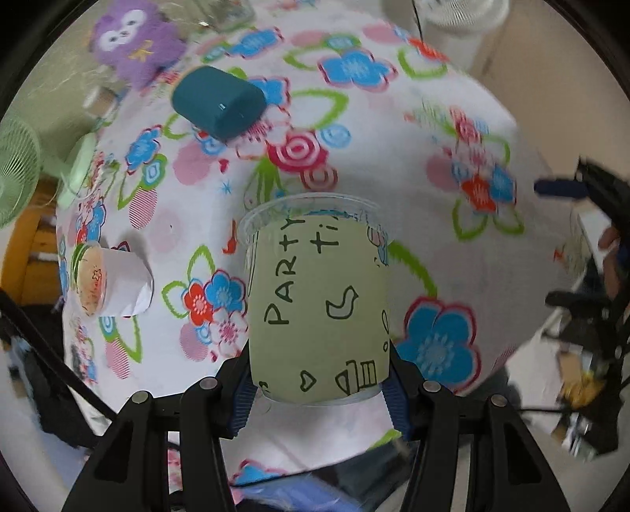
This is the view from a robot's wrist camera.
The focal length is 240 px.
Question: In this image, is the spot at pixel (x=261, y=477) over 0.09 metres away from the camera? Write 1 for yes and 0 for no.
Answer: 1

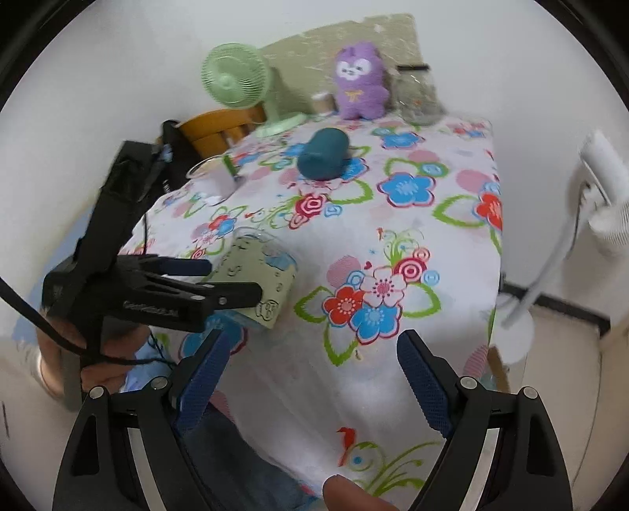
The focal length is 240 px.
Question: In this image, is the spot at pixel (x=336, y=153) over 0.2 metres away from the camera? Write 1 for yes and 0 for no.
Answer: 1

